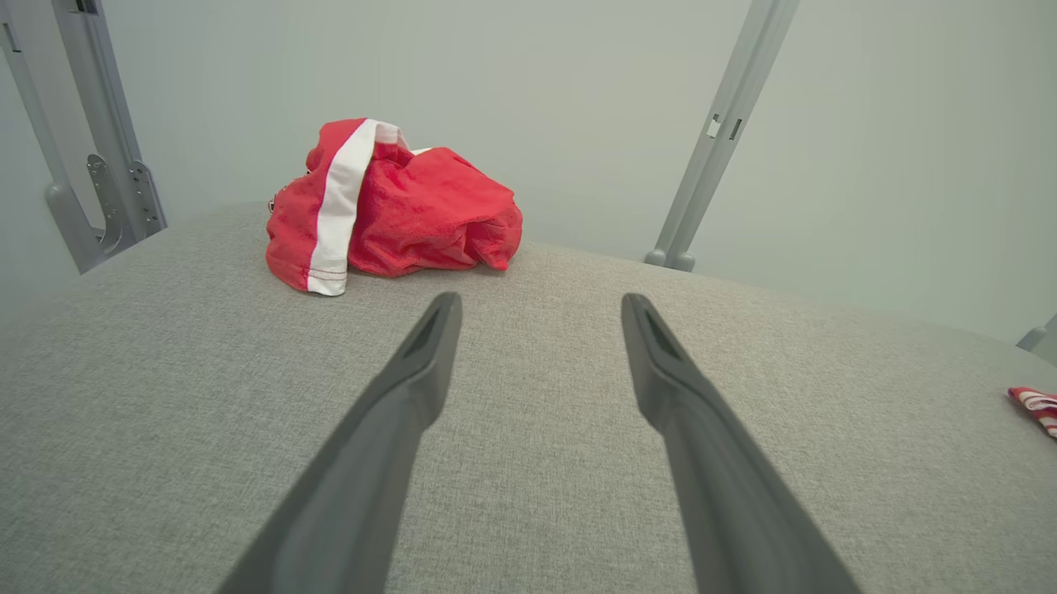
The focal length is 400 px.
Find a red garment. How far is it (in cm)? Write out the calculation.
Location: (394, 211)
Edges: (271, 218), (498, 183)
Size in pixels = √((498 − 271)² + (218 − 183)²) = 230 px
Real size ≈ 17.4 cm
Distance = focal length × real size / size in pixels = 400 × 17.4 / 230 = 30.3 cm
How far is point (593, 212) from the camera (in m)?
0.674
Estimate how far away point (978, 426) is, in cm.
30.7
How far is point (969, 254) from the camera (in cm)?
72.6
